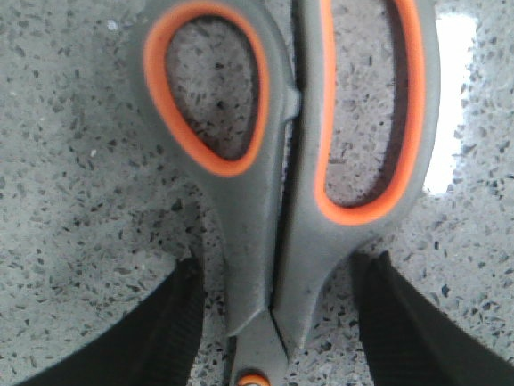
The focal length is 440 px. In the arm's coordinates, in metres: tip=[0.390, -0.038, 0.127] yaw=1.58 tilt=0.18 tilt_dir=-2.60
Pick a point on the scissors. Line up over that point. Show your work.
Scissors: pixel (270, 308)
Going straight down, the gripper lands at: (284, 287)
Offset right in the image: about -0.004 m
Offset up in the image: about -0.007 m
Image right, in the arm's axes = (cos(yaw), sin(yaw)) = (cos(1.58), sin(1.58)) = (-0.009, 1.000)
Image up, in the arm's axes = (-sin(yaw), cos(yaw)) = (-1.000, -0.009)
Move = offset right * image right + offset up * image up = -0.004 * (-0.009, 1.000) + (-0.007) * (-1.000, -0.009) = (0.007, -0.004) m
Goal = tip + move = (0.390, -0.038) + (0.007, -0.004) = (0.397, -0.042) m
Length of the move = sqrt(0.007^2 + (-0.004)^2) = 0.008 m
Lined up already (within 0.02 m)? 0.008 < 0.02, so yes
